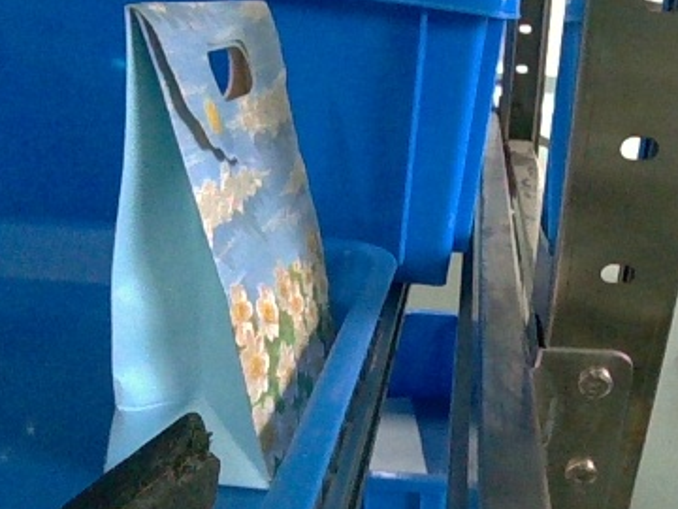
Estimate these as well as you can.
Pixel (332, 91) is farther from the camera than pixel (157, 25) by 19 centimeters.
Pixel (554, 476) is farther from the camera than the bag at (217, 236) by 7 centimeters.
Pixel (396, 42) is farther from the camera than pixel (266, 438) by 13 centimeters.
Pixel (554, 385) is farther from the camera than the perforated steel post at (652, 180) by 5 centimeters.
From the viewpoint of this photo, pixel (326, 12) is 39 centimeters away.
